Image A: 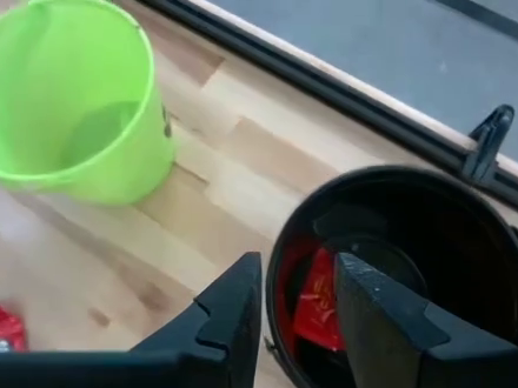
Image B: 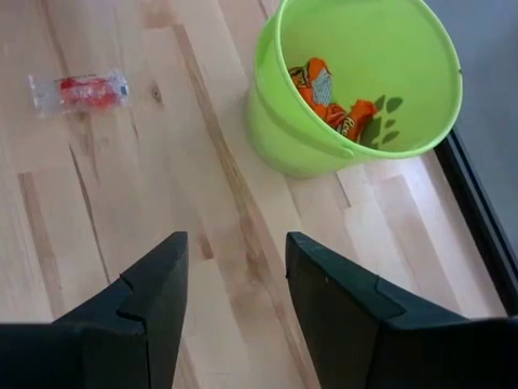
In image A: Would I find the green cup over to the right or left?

left

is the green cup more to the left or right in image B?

right

